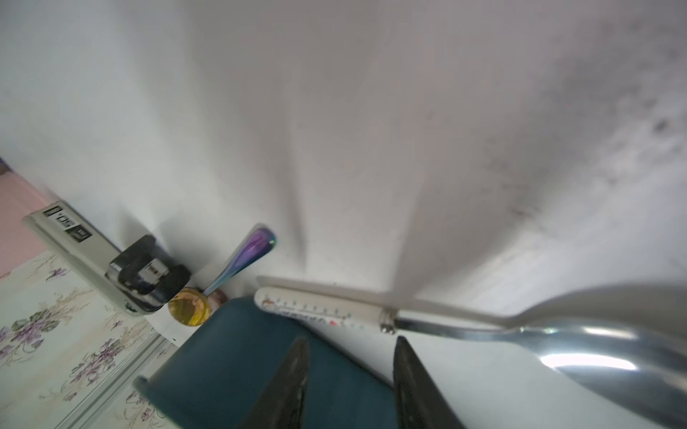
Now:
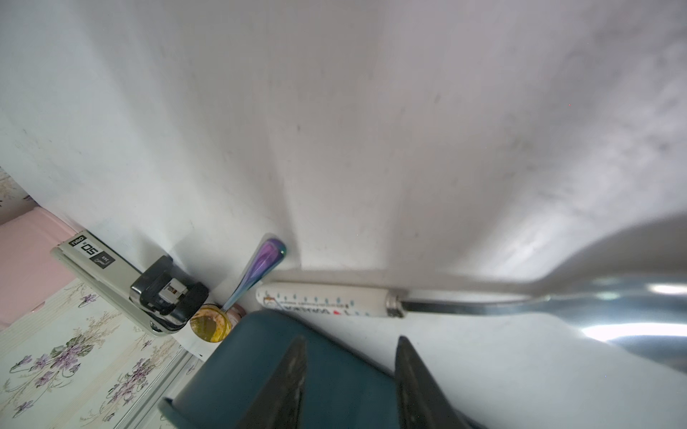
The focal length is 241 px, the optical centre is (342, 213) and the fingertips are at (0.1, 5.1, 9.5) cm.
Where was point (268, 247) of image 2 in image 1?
[258, 236]
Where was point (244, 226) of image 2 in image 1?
[235, 214]
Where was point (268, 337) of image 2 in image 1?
[254, 327]
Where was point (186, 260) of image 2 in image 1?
[169, 241]
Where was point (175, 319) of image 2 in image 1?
[154, 299]
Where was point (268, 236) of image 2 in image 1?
[259, 226]
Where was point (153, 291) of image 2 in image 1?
[132, 270]
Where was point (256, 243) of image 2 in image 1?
[246, 231]
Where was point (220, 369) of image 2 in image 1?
[198, 354]
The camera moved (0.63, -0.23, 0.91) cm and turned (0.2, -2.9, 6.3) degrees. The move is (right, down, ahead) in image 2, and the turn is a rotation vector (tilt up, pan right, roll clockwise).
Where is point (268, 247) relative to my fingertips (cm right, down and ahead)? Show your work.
In image 1: (258, 236)
Lens distortion: small
Corrected for the turn = (258, 236) rotated by (-0.2, 2.9, -6.3) degrees = (274, 245)
Shift in x = 274 - 268 = 6 px, too small to triangulate
Estimated depth: about 10.5 cm
Right of the camera = (x - centre x) * depth / focal length = (268 - 342) * 10.5 / 241 = -3.2 cm
Down from the camera = (y - centre y) * depth / focal length = (247 - 213) * 10.5 / 241 = 1.5 cm
From the fingertips = (right, down, depth) - fingertips = (-3.2, 1.5, 10.5) - (0.1, 5.1, 9.5) = (-3.3, -3.6, 1.0) cm
Between the fingers? no
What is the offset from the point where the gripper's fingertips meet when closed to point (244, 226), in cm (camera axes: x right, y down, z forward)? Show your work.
In image 1: (235, 214)
Lens distortion: small
Corrected for the turn = (235, 214) rotated by (-0.2, 2.9, -6.3) degrees = (250, 226)
Shift in x = 250 - 244 = 6 px, too small to triangulate
Estimated depth: about 10.7 cm
Right of the camera = (x - centre x) * depth / focal length = (244 - 342) * 10.7 / 241 = -4.4 cm
Down from the camera = (y - centre y) * depth / focal length = (226 - 213) * 10.7 / 241 = 0.6 cm
From the fingertips = (right, down, depth) - fingertips = (-4.4, 0.6, 10.7) - (0.1, 5.1, 9.5) = (-4.5, -4.5, 1.2) cm
Between the fingers? no
